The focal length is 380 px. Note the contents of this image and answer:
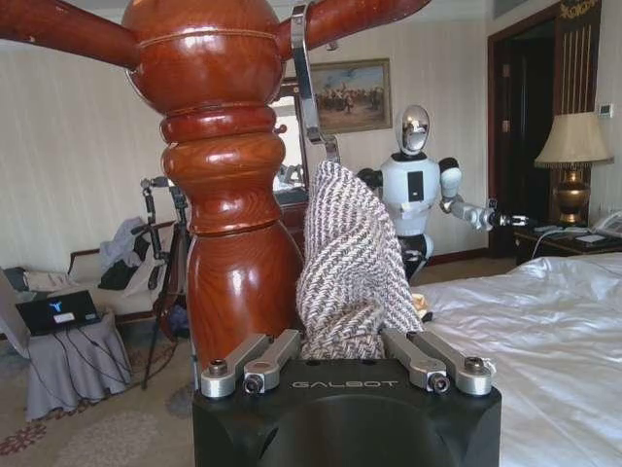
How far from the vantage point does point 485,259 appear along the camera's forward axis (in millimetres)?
3960

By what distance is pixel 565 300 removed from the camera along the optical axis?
1.526 metres

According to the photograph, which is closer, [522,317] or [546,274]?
[522,317]

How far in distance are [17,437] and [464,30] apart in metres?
4.429

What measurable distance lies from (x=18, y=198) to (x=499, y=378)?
12.321 feet

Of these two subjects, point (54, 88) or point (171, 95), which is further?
point (54, 88)

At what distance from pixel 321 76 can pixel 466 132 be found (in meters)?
1.518

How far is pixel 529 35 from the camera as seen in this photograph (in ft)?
10.608

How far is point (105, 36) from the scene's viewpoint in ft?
0.576

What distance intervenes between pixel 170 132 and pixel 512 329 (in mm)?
1430

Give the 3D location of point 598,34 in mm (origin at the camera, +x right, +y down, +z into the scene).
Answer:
(1831, -1312, 2443)

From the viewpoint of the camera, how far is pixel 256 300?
0.220 meters

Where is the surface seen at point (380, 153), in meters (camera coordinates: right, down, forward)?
(0.639, -0.809, 3.616)

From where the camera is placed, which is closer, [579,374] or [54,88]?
[579,374]

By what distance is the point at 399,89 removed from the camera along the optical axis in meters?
3.515

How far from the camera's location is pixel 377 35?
11.069 feet

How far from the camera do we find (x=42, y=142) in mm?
3136
